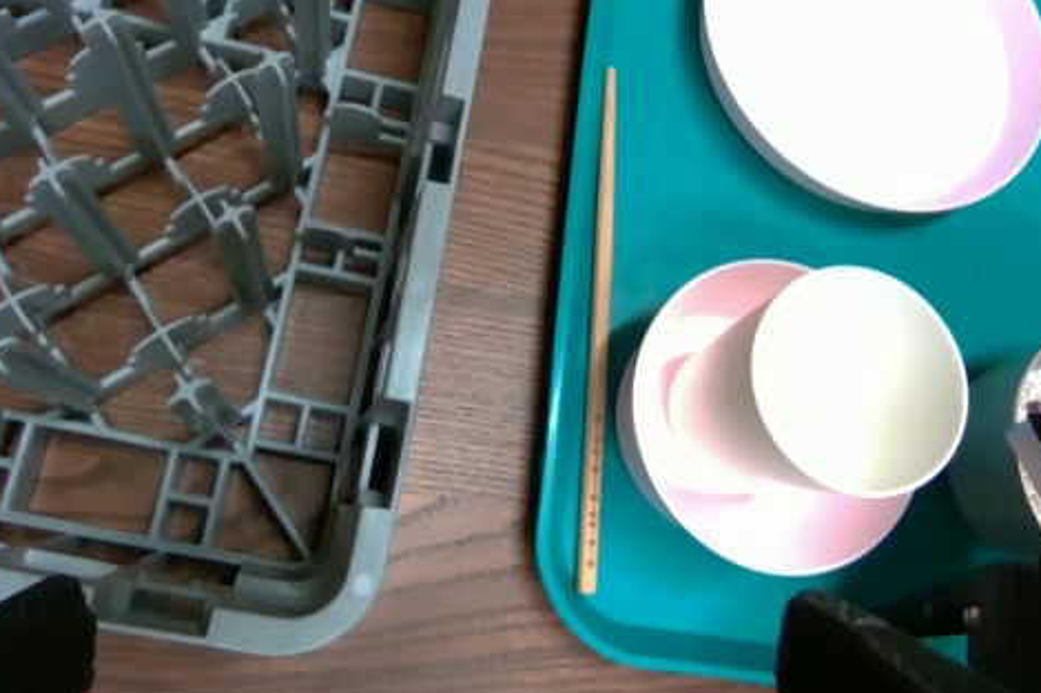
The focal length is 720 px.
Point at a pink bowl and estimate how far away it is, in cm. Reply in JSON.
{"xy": [794, 530], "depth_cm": 27.7}
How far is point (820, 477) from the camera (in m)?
0.22
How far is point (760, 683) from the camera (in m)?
0.28
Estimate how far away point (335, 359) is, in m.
0.29
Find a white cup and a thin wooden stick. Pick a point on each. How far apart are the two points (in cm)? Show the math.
White cup: pixel (818, 401), depth ~ 22.8 cm
Thin wooden stick: pixel (592, 519), depth ~ 29.6 cm
Gap in the image plane ~ 7.8 cm
Depth gap = 29.6 - 22.8 = 6.8 cm
Total distance = sqrt(gap in the image plane**2 + depth gap**2) = sqrt(7.8**2 + 6.8**2) = 10.3 cm
